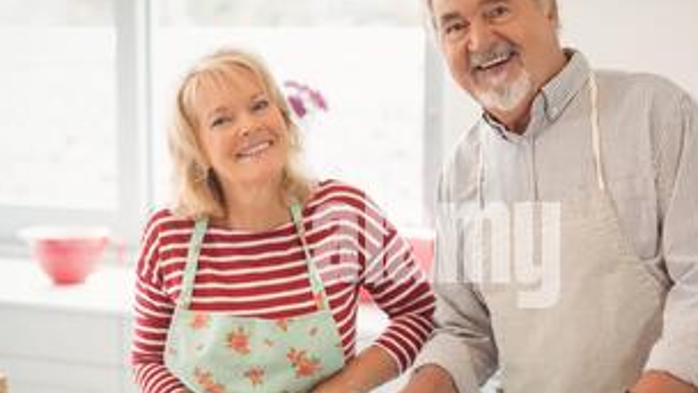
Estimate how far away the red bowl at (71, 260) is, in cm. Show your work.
Endpoints: (21, 234), (110, 237)
Actual size ≈ 24.7 cm
Size in the image = sqrt((110 - 21)^2 + (237 - 234)^2) = 89 px
Focal length ≈ 1260 px
Distance = focal length * actual size / size in the image = 1260 * 24.7 / 89 = 349.7 cm
